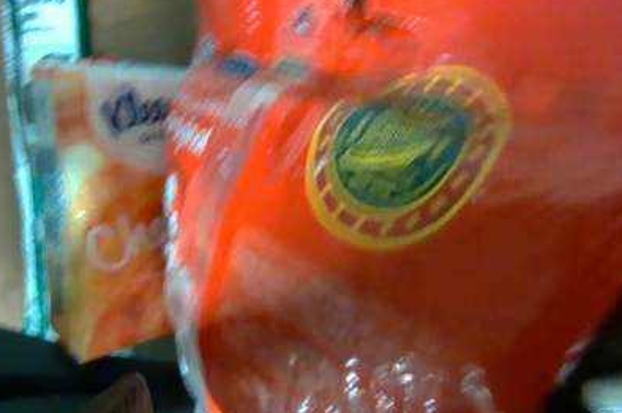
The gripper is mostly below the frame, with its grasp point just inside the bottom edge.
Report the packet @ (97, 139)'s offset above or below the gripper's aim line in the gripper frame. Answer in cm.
For the arm to point straight at the packet @ (97, 139), its up/down shift in the tool frame is 3.9cm up.
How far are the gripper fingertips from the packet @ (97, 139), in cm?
Measured from the fingertips, the packet @ (97, 139) is 7.7cm away.
